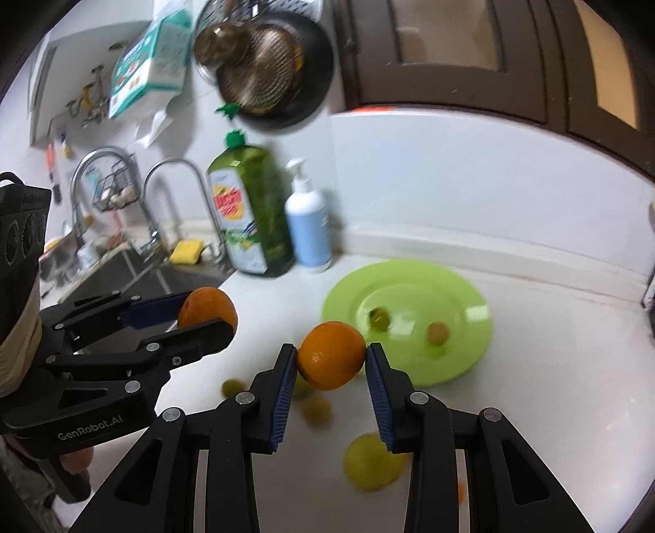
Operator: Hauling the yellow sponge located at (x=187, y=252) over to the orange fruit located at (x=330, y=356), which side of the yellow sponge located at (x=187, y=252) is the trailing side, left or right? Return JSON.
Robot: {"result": "left"}
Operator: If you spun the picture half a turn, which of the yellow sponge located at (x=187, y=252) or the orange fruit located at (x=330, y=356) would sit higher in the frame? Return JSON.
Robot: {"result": "the orange fruit"}
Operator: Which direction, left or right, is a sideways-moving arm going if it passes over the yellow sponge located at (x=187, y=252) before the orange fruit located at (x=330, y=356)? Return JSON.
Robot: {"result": "right"}
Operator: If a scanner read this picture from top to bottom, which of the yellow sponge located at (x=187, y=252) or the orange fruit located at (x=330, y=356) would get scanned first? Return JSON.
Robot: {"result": "the yellow sponge"}
